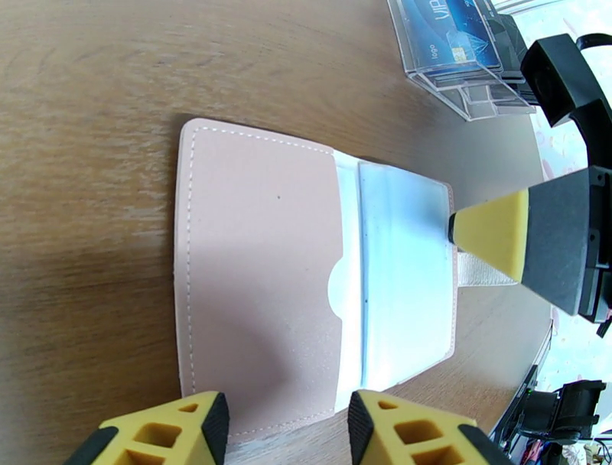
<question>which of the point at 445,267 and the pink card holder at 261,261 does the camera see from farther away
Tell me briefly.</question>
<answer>It would be the point at 445,267.</answer>
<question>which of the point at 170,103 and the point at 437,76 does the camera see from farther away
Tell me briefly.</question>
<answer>It would be the point at 437,76.</answer>
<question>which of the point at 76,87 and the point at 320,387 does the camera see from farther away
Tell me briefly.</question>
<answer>It would be the point at 320,387.</answer>
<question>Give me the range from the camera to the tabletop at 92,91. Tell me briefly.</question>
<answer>Somewhere near 74 mm.</answer>
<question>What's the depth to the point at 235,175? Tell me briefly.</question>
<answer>About 99 mm from the camera.</answer>
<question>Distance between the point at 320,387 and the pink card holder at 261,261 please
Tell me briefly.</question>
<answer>The distance is about 54 mm.</answer>
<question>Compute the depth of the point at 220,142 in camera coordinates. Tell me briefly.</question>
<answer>I'd say 97 mm.</answer>
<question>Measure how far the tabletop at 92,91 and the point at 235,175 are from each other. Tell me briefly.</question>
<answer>~55 mm</answer>
